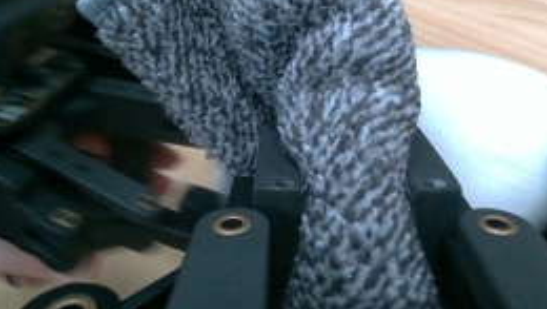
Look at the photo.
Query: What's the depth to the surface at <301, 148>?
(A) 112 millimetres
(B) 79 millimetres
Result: B
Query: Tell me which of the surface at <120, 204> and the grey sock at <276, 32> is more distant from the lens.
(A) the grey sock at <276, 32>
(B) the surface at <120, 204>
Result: B
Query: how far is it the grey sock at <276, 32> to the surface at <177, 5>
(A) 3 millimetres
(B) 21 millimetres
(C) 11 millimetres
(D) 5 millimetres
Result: B
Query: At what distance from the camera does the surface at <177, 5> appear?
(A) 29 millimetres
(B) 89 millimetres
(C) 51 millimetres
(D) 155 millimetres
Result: B
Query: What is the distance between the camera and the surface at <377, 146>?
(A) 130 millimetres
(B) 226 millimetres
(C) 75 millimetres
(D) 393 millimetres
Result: C
